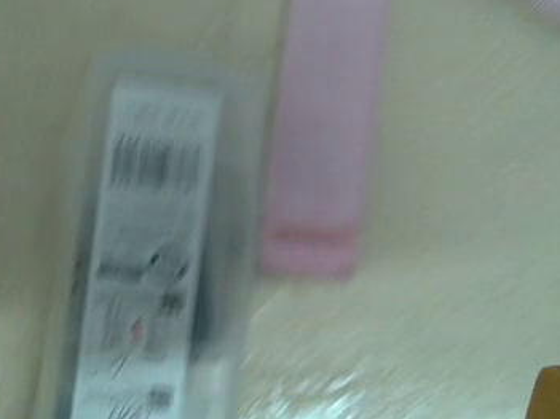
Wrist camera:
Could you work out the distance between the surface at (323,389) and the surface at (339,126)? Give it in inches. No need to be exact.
Approximately 3in.
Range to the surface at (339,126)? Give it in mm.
It's about 165mm away.
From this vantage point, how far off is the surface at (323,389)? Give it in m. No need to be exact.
Approximately 0.17m.
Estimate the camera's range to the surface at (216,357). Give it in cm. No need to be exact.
Its depth is about 16cm.
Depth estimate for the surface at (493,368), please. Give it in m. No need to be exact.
0.18m, roughly.
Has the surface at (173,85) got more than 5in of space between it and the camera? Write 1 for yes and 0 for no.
1
